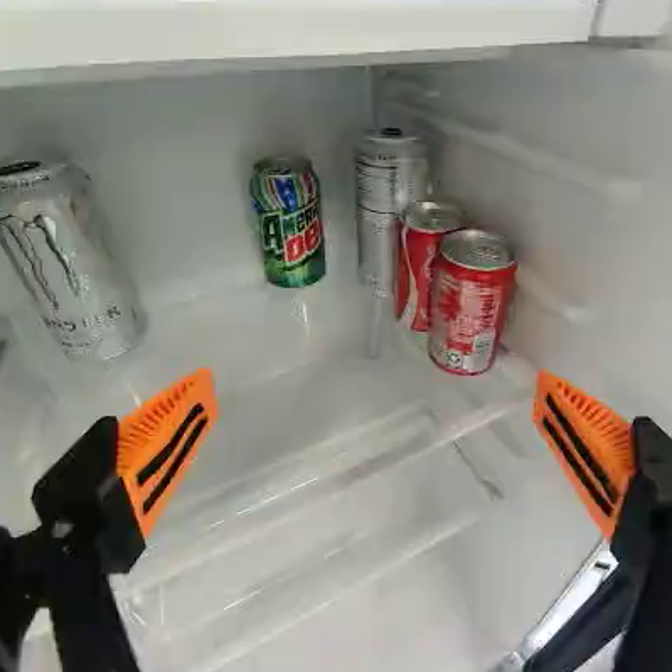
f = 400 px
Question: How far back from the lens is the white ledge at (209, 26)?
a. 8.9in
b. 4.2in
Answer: b.

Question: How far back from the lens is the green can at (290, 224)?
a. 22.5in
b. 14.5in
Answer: b.

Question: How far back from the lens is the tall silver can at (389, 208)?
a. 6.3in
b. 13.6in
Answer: b.

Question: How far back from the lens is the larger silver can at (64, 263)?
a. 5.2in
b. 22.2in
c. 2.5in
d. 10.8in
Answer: d.

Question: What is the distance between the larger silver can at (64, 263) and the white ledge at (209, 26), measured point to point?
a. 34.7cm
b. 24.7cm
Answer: b.

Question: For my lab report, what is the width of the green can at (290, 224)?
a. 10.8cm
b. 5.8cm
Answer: b.

